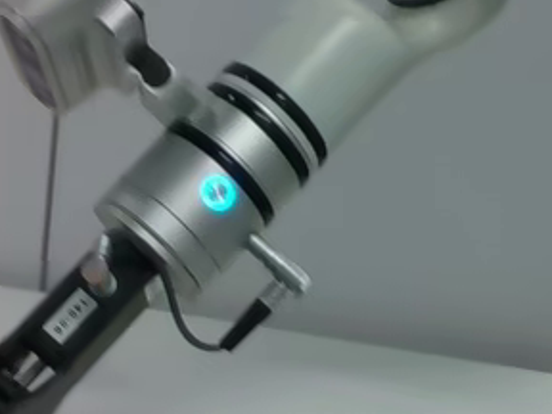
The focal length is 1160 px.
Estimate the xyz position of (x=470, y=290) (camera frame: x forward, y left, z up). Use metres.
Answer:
(0.772, -0.129, -0.055)

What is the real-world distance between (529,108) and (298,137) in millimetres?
317

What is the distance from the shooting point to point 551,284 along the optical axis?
0.77m

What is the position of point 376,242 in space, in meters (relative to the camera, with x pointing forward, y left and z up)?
(0.769, -0.067, -0.023)

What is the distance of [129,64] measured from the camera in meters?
0.46

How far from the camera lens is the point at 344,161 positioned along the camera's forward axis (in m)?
0.76

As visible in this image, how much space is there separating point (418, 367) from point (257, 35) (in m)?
0.23

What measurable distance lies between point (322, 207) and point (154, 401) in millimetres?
201

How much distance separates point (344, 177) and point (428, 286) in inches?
3.66

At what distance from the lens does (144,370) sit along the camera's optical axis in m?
0.67

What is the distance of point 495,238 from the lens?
30.07 inches

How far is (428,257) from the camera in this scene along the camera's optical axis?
769 millimetres

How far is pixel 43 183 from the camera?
2.551 feet

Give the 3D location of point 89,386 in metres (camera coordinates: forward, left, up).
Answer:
(0.631, 0.101, -0.097)

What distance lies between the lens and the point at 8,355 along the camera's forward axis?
43.0 centimetres

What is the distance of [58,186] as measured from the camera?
0.78 m

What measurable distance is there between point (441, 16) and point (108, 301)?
18.8 centimetres
